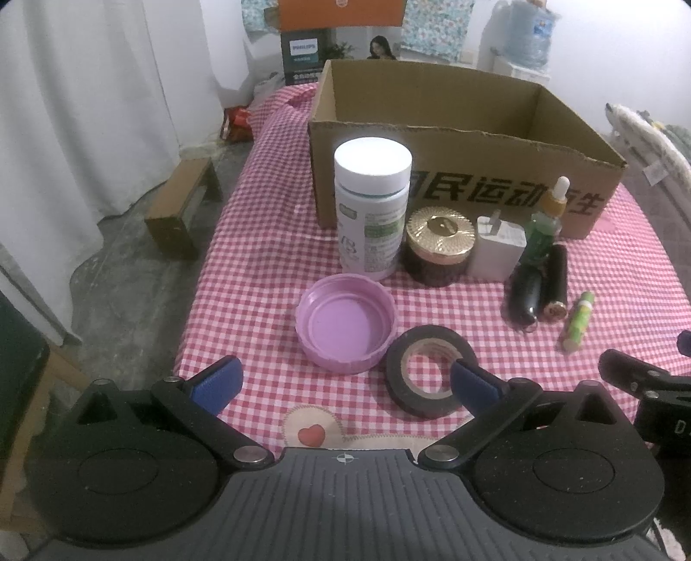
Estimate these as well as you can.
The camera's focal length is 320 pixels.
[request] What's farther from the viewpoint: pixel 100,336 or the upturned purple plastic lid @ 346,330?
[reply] pixel 100,336
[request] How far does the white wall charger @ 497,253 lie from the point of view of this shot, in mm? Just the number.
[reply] 236
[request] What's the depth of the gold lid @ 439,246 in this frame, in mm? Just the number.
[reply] 231
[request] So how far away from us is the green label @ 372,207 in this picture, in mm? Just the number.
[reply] 200
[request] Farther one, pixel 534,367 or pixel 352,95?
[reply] pixel 352,95
